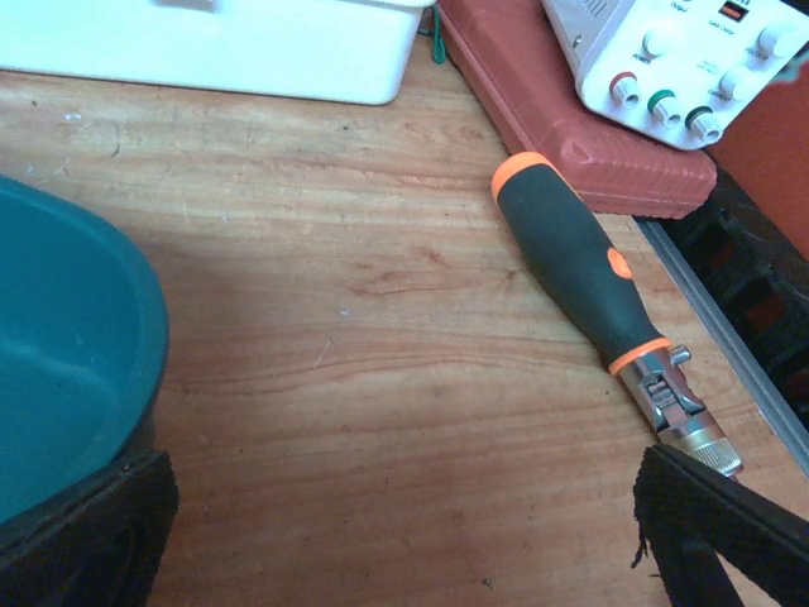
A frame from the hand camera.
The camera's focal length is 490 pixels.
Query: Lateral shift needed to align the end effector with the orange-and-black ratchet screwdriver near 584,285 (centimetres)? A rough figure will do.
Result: right by 8
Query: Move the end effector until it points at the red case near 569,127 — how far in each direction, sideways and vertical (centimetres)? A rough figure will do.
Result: right by 9, then up by 4
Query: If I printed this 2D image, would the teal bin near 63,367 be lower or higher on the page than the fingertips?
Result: higher
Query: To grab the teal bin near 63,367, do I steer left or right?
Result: left
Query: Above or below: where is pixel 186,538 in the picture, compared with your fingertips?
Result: below
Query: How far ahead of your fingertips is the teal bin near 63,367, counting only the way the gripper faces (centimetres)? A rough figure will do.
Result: 6
